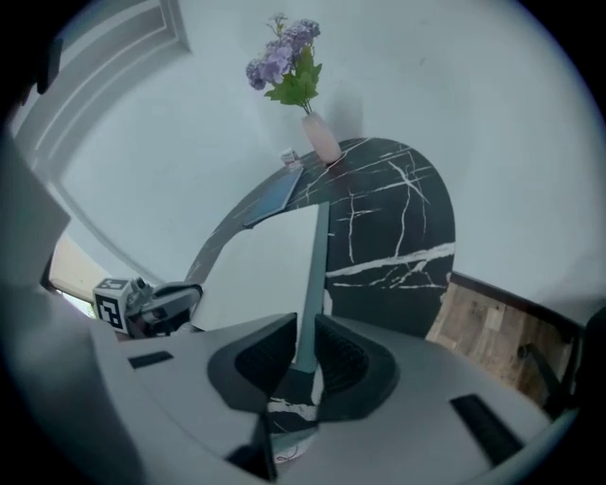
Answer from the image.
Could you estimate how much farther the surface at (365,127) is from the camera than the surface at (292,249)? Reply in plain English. My estimate is 15 cm.
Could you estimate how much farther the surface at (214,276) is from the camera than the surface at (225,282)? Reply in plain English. My estimate is 5 cm.
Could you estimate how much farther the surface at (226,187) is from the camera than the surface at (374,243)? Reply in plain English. My estimate is 52 cm.
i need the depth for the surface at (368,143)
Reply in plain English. Depth: 31 cm.
